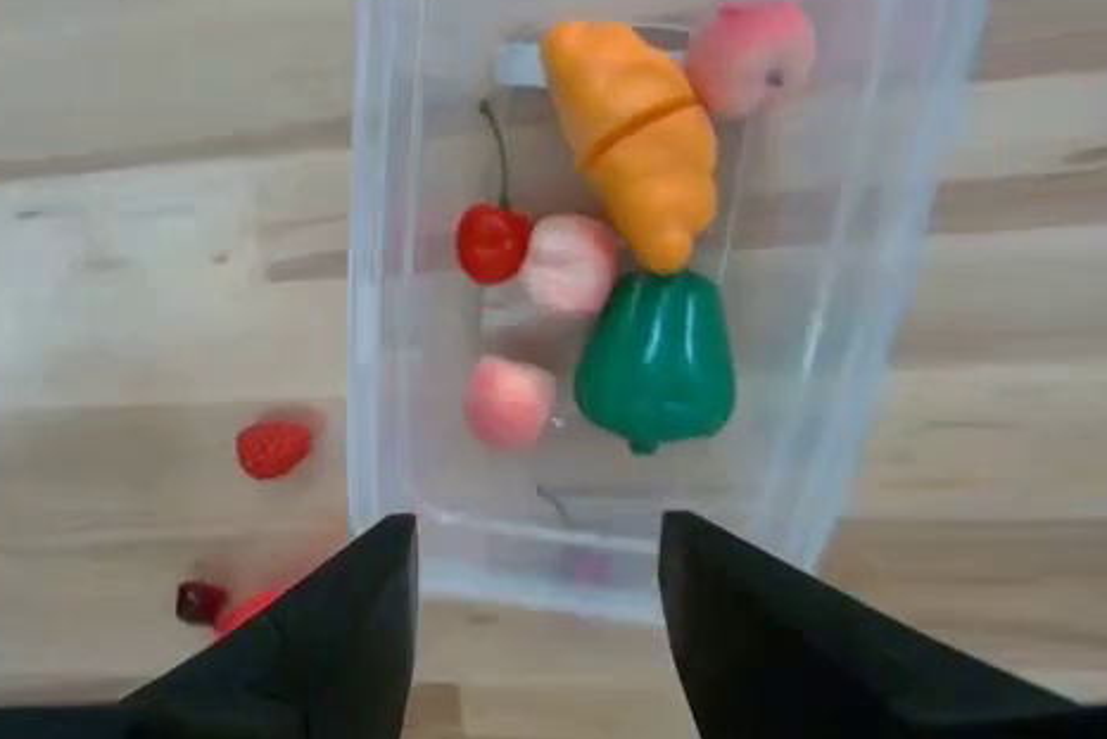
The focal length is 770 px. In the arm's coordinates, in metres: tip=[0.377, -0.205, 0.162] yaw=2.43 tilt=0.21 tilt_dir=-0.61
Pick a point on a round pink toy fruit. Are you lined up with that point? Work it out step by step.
Round pink toy fruit: pixel (754, 43)
Where the gripper would land: (604, 309)
Gap right in the picture ≈ 0.034 m
Gap up in the picture ≈ 0.073 m
Picture right, in the arm's axes = (cos(yaw), sin(yaw)) = (cos(2.43), sin(2.43)) = (-0.757, 0.653)
Picture up, in the arm's axes = (-sin(yaw), cos(yaw)) = (-0.653, -0.757)
Move = gap right * picture right + gap up * picture up = 0.034 * (-0.757, 0.653) + 0.073 * (-0.653, -0.757) = (-0.073, -0.033) m
Target = tip + move = (0.377, -0.205) + (-0.073, -0.033) = (0.304, -0.238) m
Distance to move = sqrt((-0.073)^2 + (-0.033)^2) = 0.080 m
Lined up (within 0.02 m)? 0.080 >= 0.02, so no
